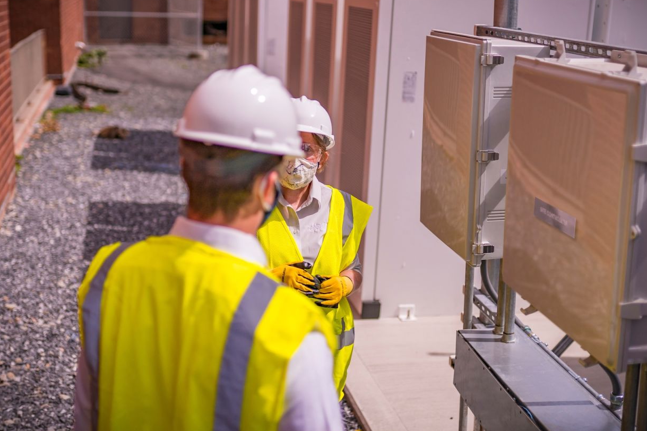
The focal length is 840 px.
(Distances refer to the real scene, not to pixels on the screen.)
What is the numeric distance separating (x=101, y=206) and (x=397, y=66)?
460 cm

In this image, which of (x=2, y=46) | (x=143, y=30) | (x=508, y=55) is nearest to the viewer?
(x=508, y=55)

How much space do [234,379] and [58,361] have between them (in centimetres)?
406

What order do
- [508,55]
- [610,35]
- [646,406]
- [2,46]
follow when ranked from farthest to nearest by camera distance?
[2,46], [610,35], [508,55], [646,406]

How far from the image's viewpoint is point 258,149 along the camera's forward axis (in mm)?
1787

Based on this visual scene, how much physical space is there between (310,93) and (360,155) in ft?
6.04

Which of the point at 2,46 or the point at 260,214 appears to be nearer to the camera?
the point at 260,214

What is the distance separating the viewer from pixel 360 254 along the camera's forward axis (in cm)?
603

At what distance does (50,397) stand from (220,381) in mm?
3603

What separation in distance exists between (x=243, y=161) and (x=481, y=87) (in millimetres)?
1661

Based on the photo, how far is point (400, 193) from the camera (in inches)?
233

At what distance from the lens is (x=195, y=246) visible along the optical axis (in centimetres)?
180

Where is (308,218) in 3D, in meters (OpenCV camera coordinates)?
(-0.06, 0.01, 3.55)

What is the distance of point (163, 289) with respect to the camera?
1.79 meters

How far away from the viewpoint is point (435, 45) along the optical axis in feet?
11.8

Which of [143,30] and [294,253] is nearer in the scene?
[294,253]

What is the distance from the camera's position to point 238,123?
1790 mm

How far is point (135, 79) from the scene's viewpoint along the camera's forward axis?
69.4ft

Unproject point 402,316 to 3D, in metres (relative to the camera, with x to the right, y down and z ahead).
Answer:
(0.58, 0.73, 6.18)

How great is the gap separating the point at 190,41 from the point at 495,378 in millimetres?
27509

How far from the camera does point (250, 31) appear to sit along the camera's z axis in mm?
11796

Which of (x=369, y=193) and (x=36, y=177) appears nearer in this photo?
(x=369, y=193)

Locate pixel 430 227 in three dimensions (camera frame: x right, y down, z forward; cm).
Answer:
(48, 5, 377)
